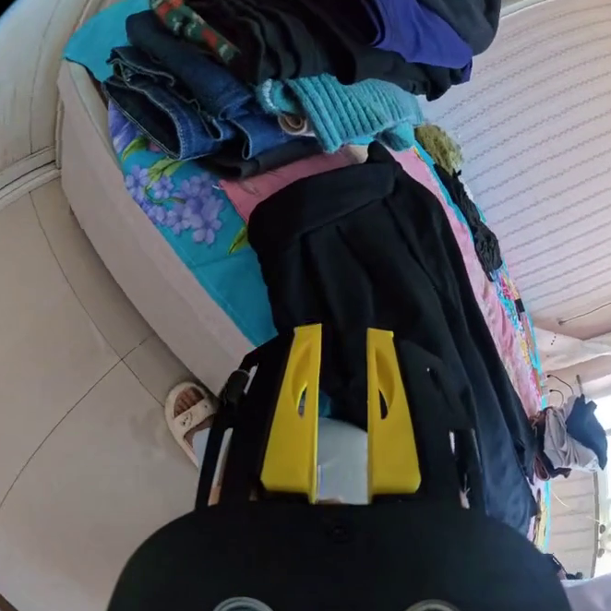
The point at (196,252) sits 275 mm from the camera.
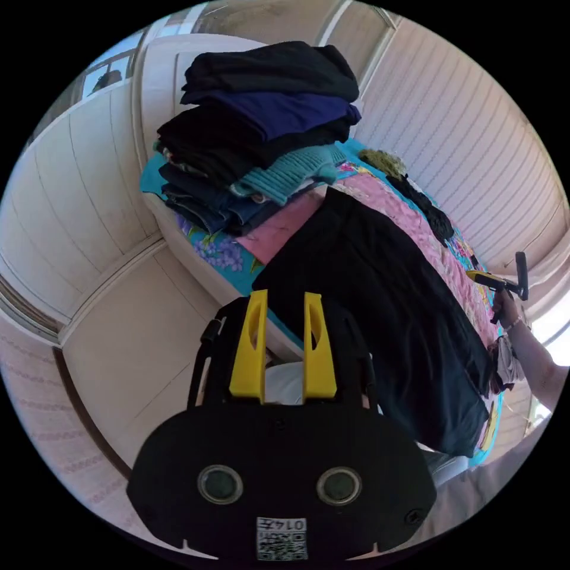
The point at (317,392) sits 60 mm from the camera.
